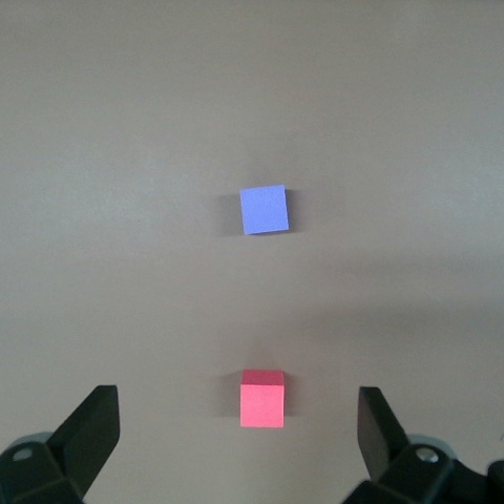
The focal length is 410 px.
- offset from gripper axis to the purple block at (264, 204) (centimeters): right by 1.0 and up by 9.8
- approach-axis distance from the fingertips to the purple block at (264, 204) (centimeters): 38.8
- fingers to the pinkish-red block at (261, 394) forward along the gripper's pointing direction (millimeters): 392
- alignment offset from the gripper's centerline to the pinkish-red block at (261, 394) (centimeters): right by 0.7 and down by 16.6
